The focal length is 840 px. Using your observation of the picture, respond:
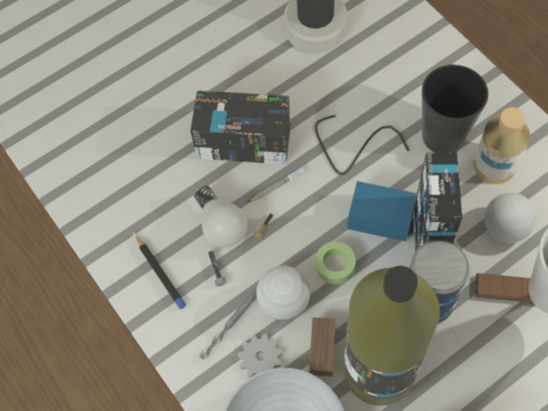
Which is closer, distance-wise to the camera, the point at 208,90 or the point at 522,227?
the point at 522,227

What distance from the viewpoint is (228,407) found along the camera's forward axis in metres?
0.985

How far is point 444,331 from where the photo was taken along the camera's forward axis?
1.051 m

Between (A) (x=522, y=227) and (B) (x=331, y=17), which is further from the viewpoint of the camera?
(B) (x=331, y=17)

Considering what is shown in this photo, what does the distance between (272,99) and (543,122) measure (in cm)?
38.0

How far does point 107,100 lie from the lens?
122.5 centimetres

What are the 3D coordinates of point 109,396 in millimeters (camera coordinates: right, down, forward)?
(-383, 444, 1961)

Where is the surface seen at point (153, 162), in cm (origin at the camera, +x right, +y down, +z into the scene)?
(-16.8, -6.0, 117.6)

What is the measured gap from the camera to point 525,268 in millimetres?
1081

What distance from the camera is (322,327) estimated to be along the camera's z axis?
1035 millimetres

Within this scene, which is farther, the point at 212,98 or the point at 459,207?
the point at 212,98

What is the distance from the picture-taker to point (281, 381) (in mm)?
1012

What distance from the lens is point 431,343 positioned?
1.045m

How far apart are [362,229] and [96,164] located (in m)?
0.383

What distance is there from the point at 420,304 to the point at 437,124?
0.362 m

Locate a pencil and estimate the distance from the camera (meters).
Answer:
[160, 273], 1.093 meters

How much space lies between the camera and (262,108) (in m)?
1.115

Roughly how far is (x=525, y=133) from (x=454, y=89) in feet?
0.395

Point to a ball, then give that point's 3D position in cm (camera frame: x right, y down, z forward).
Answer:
(510,217), at (29.4, 1.5, 104.7)
